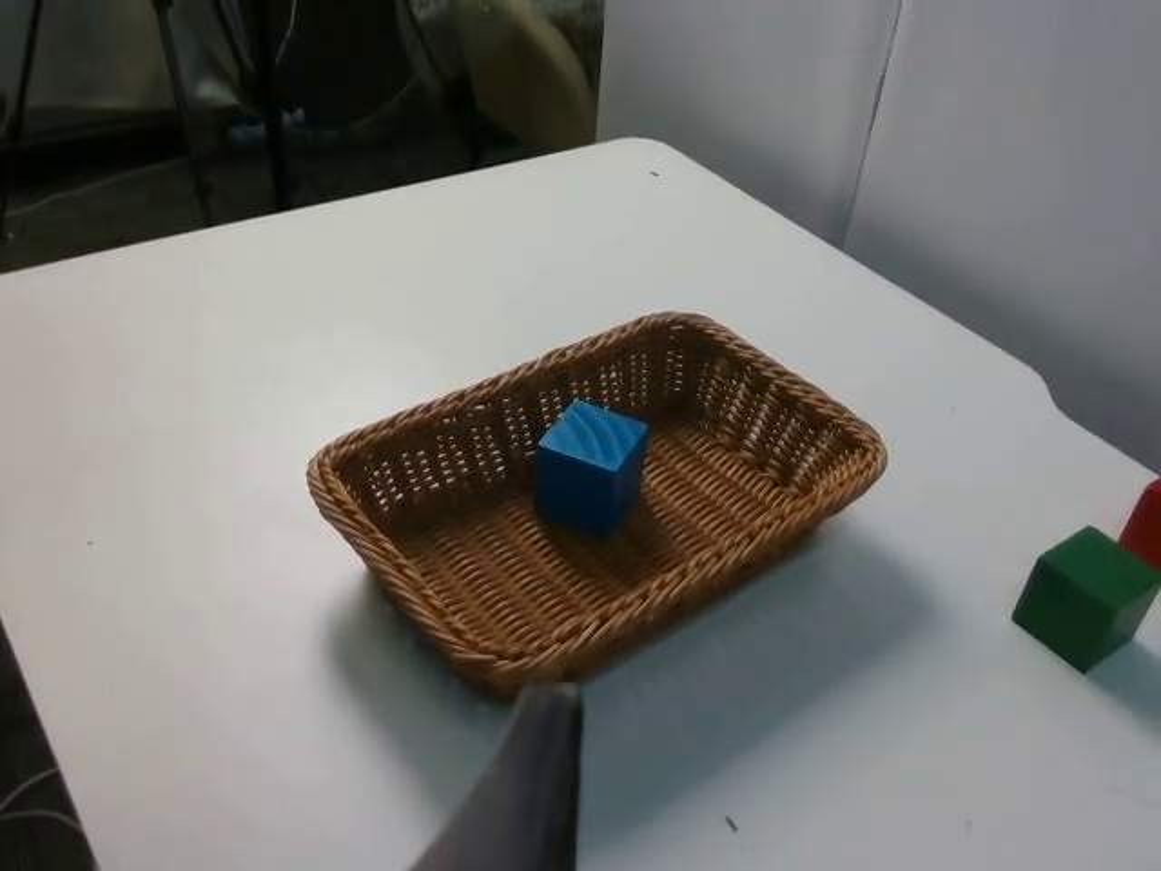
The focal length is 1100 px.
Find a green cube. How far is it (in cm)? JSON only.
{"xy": [1085, 597], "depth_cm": 59.5}
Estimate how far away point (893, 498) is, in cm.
71.8
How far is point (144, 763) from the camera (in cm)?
52.1
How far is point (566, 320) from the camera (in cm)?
85.5
